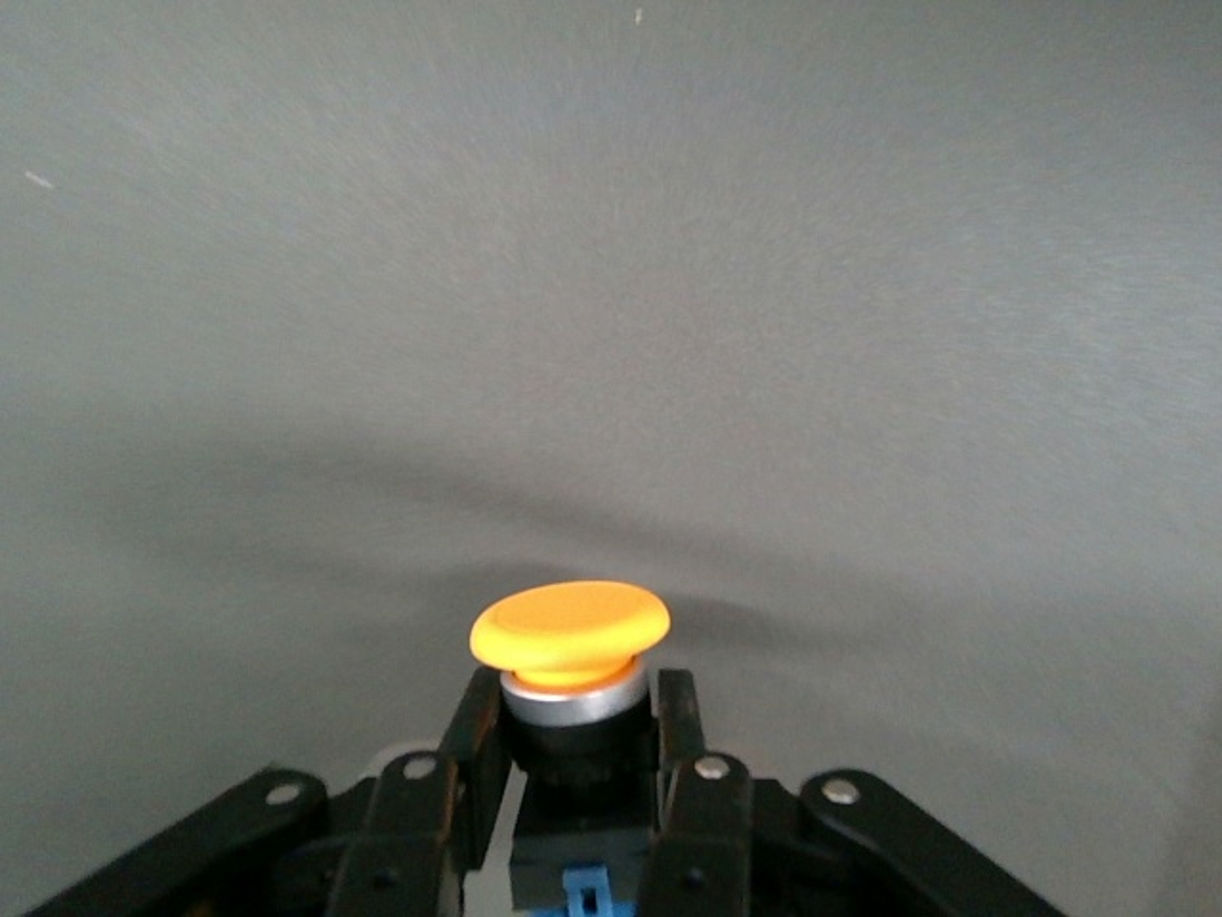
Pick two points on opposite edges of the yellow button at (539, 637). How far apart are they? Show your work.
Real size ≈ 3.8 cm
Edge pixels: (470, 637), (661, 637)
Size in pixels = 661 - 470 = 191 px
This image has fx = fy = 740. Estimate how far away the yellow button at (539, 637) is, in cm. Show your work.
Distance from the camera = focal length · real size / size in pixels = 740 · 3.8 / 191 = 14.7 cm
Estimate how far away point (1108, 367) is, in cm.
18.3
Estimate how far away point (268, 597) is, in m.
0.20
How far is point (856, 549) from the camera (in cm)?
19.2
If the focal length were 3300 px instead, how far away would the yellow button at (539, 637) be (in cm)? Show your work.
Distance from the camera = focal length · real size / size in pixels = 3300 · 3.8 / 191 = 65.7 cm
